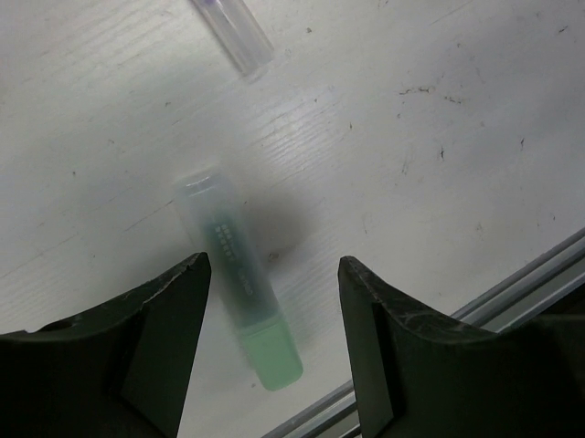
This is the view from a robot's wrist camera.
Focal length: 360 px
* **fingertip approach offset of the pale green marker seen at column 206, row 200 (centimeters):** 2.4
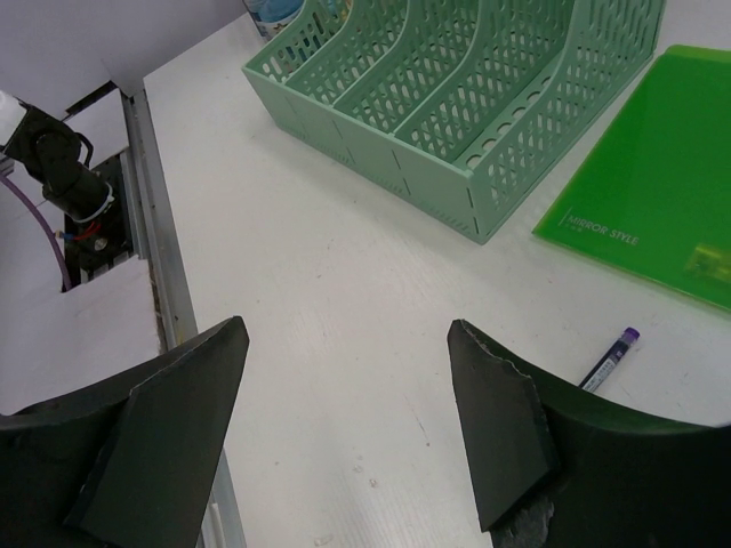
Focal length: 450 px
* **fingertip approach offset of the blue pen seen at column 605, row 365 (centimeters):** 6.5
